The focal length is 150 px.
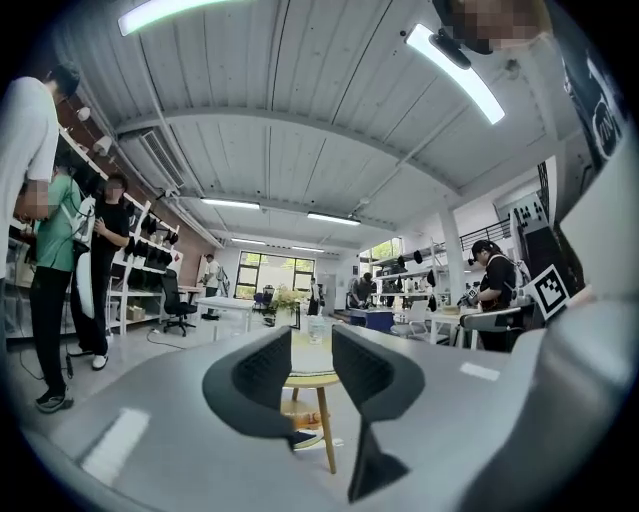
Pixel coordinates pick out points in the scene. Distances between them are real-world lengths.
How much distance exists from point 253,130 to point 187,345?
327.9cm

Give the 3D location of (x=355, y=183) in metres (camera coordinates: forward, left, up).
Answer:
(2.605, -0.675, 1.352)

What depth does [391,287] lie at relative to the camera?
364.5cm

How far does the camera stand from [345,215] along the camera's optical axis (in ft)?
12.22

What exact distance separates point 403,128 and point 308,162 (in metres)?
1.46

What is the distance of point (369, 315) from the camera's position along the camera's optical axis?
271.4cm

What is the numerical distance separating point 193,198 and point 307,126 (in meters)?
2.97

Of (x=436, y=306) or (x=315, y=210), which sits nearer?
(x=436, y=306)

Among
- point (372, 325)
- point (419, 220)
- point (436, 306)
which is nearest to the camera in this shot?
point (436, 306)

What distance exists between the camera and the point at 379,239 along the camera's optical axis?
4911mm

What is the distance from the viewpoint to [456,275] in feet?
7.44

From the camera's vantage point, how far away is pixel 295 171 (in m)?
2.37

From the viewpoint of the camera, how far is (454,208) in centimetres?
240.9

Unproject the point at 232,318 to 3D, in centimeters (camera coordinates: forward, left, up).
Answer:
(163.5, 107.1, -78.0)

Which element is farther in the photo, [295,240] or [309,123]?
[295,240]

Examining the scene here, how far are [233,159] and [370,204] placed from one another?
9.475 ft

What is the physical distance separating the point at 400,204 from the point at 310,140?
240.3cm

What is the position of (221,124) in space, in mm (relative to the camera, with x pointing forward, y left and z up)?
(1385, 1302, 1757)

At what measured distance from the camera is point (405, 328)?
7.515 feet

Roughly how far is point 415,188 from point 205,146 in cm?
376.4

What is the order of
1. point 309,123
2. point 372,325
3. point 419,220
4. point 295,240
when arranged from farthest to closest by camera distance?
point 295,240 > point 419,220 > point 372,325 > point 309,123

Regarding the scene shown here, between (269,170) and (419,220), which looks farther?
(419,220)

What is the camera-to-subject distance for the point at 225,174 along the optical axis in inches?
92.54
